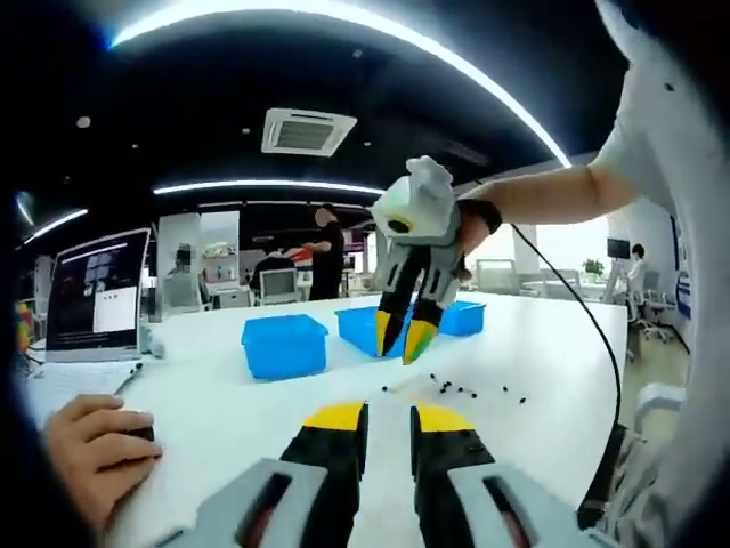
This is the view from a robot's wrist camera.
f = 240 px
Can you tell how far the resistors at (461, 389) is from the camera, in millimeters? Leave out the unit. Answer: 238
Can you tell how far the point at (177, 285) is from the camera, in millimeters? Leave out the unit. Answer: 1723
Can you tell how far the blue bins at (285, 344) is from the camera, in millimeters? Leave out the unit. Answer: 288
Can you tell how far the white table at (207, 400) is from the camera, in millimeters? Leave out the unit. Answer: 200
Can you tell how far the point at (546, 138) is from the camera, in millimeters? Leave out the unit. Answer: 1922
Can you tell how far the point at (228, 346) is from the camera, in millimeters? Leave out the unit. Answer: 405
